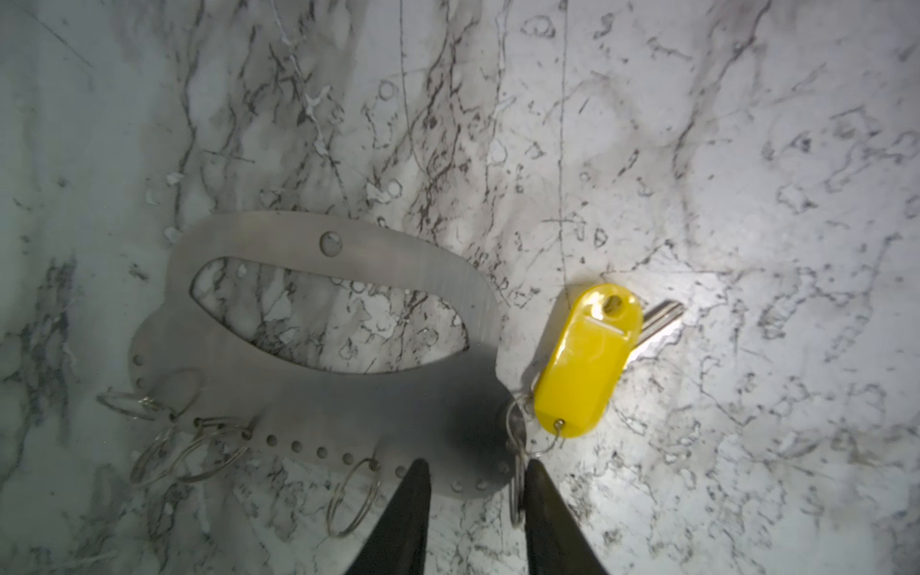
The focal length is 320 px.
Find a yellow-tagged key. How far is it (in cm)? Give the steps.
Position in the image: (580, 378)
Opposite edges: (553, 434), (622, 287)
Apparent size = sqrt((622 - 553)^2 + (434 - 287)^2) = 162 px
Actual size ≈ 4.9 cm
Depth = focal length * actual size / apparent size = 320 * 4.9 / 162 = 9.7 cm
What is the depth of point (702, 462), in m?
0.106
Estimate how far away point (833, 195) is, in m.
0.094
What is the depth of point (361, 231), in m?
0.109
